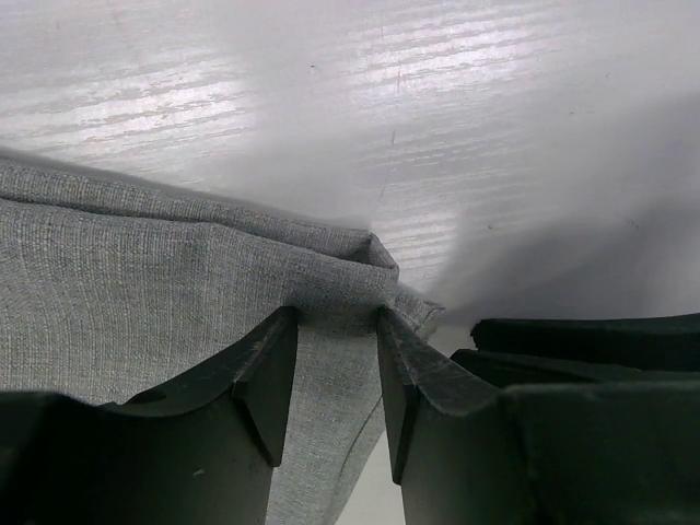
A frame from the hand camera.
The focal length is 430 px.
Q: Does the puckered napkin near (x=131, y=284) fall at a range of less than 300mm from the camera? Write 1 for yes and 0 for no.
A: 1
Q: Depth to the spot at pixel (x=67, y=360), please. I need it in mm. Leave out the unit.
A: 159
Q: Between the puckered napkin near (x=131, y=284) and the spot at pixel (x=178, y=254), how far is it? I need it in mm. Leave out the unit.
A: 21
Q: Is it the case that the spot at pixel (x=178, y=254) lies farther from the camera than the spot at pixel (x=395, y=456)? Write 1 for yes and 0 for no.
A: 1
Q: How much distance lies between the spot at pixel (x=67, y=360) and the spot at pixel (x=295, y=232), point to point? I need it in mm. Leave out the unit.
A: 99
Q: What depth does the camera see the spot at pixel (x=312, y=174) at? I need it in mm. Leave out the unit.
A: 146
Q: I'd like to know the distance between the spot at pixel (x=395, y=456) and the spot at pixel (x=44, y=356). I need it in mm. Leave out the unit.
A: 137
